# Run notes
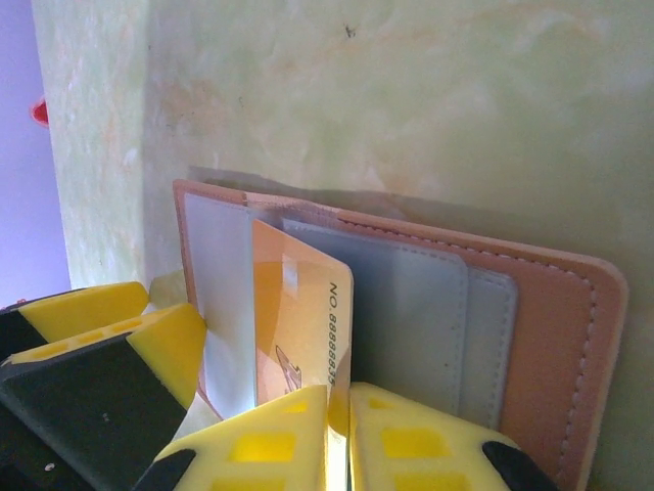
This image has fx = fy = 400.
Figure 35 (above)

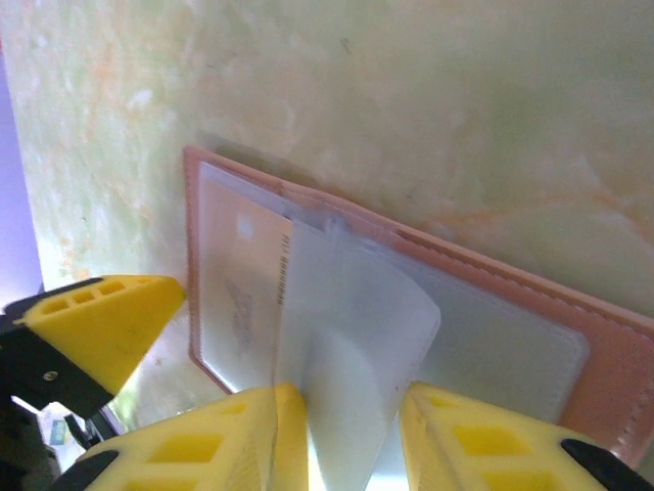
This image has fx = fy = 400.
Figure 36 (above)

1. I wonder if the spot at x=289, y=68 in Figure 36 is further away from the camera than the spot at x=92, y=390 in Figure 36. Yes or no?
No
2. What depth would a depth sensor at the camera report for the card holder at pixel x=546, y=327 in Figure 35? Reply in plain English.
Roughly 0.067 metres from the viewpoint.
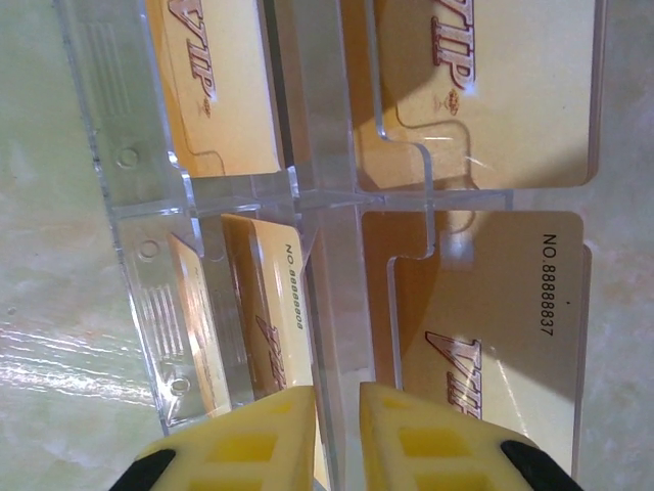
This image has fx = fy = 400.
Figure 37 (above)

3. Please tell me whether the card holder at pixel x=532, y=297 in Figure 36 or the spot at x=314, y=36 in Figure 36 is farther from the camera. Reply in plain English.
I think the spot at x=314, y=36 in Figure 36.
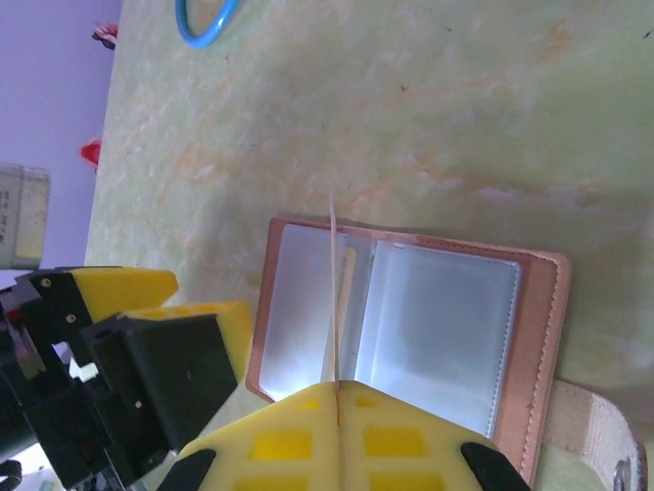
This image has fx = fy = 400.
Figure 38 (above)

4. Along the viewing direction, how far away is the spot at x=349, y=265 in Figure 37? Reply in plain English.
Close to 0.116 metres.
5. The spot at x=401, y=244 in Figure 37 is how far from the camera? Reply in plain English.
Estimated at 0.109 metres.
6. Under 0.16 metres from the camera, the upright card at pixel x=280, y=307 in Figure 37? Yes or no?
Yes
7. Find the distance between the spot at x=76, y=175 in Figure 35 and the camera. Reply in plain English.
I'd estimate 0.367 metres.
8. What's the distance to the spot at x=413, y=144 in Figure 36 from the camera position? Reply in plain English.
Approximately 0.096 metres.
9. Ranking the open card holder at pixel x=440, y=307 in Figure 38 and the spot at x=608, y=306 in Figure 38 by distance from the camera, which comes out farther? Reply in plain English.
That would be the open card holder at pixel x=440, y=307 in Figure 38.
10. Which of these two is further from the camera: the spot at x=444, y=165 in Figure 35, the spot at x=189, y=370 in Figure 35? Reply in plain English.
The spot at x=189, y=370 in Figure 35 sits farther back.
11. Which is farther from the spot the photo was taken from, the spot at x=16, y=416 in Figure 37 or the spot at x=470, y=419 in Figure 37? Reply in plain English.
That's the spot at x=16, y=416 in Figure 37.
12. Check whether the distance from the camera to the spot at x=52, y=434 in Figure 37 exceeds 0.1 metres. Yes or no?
Yes
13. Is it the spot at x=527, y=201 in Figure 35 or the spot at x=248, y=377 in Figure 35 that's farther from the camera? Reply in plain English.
the spot at x=248, y=377 in Figure 35
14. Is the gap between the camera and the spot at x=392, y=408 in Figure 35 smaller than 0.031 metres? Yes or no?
No
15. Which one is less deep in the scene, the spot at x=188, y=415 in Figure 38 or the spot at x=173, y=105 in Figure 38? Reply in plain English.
The spot at x=188, y=415 in Figure 38 is nearer.
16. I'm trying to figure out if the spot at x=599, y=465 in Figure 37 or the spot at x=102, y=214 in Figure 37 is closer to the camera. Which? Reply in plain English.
The spot at x=102, y=214 in Figure 37 is nearer the lens.
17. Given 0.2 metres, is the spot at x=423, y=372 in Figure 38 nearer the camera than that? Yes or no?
Yes
